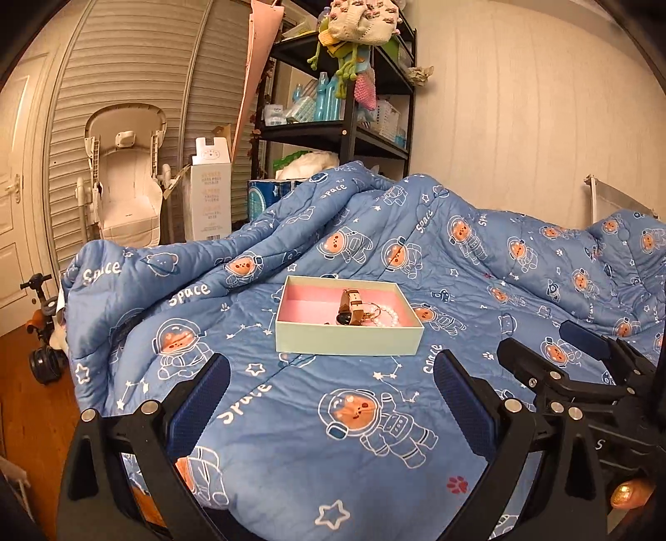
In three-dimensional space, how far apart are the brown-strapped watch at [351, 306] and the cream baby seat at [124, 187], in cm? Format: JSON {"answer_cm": 135.5}
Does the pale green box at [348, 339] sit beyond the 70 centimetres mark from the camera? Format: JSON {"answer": false}
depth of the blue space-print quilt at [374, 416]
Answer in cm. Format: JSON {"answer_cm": 24.1}
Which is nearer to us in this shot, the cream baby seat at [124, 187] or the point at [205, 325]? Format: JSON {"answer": "point at [205, 325]"}
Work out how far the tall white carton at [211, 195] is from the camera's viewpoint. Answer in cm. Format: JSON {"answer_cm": 61.5}
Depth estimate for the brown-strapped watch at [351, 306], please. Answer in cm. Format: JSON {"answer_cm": 38.3}
